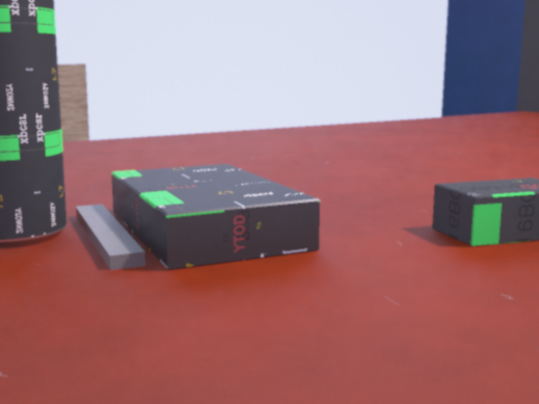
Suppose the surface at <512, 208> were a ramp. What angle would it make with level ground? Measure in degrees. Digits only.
90

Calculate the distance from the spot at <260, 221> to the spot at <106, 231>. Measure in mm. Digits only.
79

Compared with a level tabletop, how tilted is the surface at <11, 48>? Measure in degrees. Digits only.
90

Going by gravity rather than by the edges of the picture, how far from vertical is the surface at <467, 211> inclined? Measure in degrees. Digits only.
0

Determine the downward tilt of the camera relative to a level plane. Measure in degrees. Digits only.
13

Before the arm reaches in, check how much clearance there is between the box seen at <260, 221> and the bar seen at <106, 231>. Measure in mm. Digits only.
6

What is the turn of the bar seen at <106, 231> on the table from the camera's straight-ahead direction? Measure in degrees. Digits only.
25

